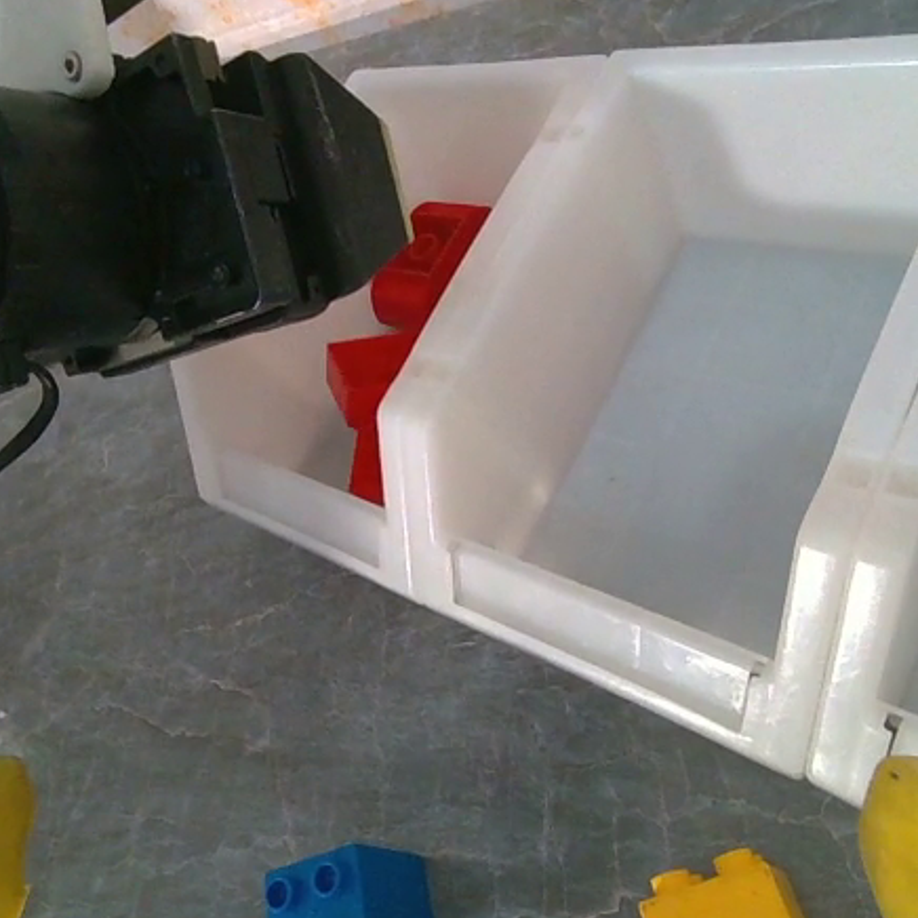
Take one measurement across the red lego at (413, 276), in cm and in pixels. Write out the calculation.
True size ≈ 5.9 cm
Opposite edges: (386, 322), (456, 205)
Apparent size = √((456 − 386)² + (322 − 205)²) = 136 px
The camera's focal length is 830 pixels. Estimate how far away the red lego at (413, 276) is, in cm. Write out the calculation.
Depth = focal length × true size / apparent size = 830 × 5.9 / 136 = 36.0 cm
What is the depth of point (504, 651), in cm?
27.5
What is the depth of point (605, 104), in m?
0.25
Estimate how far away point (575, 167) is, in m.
0.25
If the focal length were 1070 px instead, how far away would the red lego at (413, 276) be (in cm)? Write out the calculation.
Depth = focal length × true size / apparent size = 1070 × 5.9 / 136 = 46.4 cm
